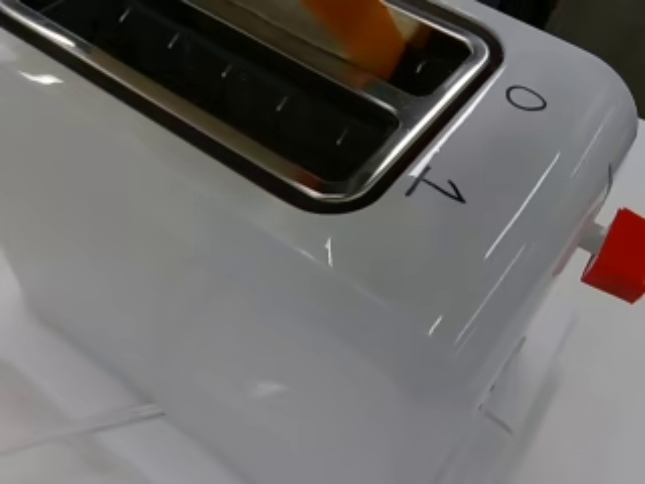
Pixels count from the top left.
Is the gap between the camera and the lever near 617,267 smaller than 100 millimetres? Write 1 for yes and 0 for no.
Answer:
0
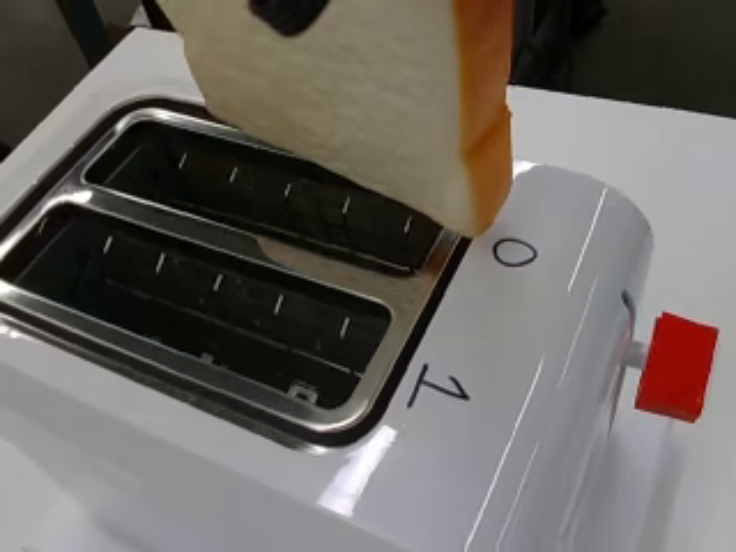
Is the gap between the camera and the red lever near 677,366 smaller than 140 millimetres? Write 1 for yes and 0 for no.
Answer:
0
